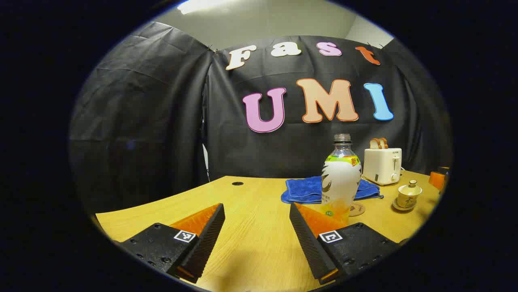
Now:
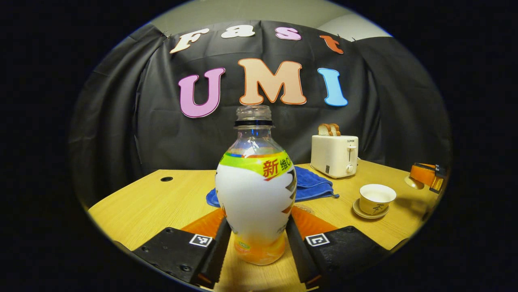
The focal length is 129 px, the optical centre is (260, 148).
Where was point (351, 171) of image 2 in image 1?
[394, 179]
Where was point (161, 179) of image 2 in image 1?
[232, 183]
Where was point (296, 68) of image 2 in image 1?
[346, 86]
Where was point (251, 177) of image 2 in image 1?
[347, 166]
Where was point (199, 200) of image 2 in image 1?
[274, 200]
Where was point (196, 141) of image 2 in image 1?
[263, 153]
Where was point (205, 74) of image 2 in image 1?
[268, 92]
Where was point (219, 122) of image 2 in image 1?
[284, 137]
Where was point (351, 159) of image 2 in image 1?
[395, 169]
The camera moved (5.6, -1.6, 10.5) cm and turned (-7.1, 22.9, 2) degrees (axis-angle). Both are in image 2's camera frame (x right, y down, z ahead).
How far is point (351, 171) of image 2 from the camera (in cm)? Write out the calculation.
Same point in image 1: (394, 179)
Lens distortion: too large to triangulate
Estimated depth ≈ 40.8 cm
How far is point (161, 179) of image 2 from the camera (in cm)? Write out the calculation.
Same point in image 1: (232, 183)
Lens distortion: too large to triangulate
Estimated depth ≈ 41.6 cm
